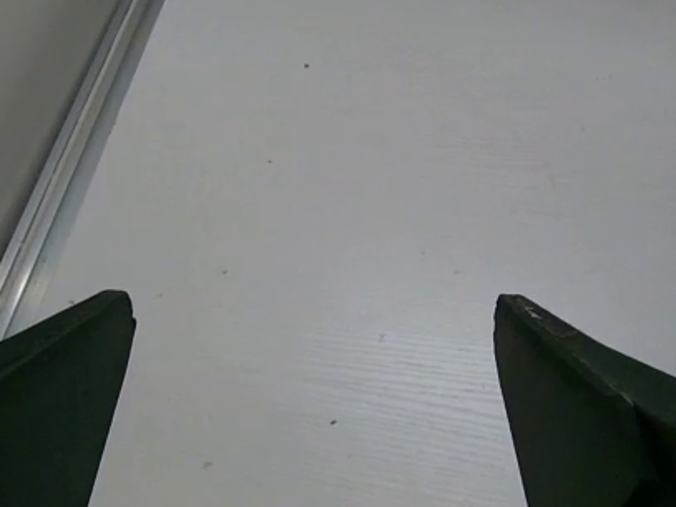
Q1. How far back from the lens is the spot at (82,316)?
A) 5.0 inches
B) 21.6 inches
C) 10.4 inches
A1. A

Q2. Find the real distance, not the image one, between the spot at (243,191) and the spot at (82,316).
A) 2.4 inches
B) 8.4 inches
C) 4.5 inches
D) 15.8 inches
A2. D

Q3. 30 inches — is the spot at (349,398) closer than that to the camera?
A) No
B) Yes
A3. B

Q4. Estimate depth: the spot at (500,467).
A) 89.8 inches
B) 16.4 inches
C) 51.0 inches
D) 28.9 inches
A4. B

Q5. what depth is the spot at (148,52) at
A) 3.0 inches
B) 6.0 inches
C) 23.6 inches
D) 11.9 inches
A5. C

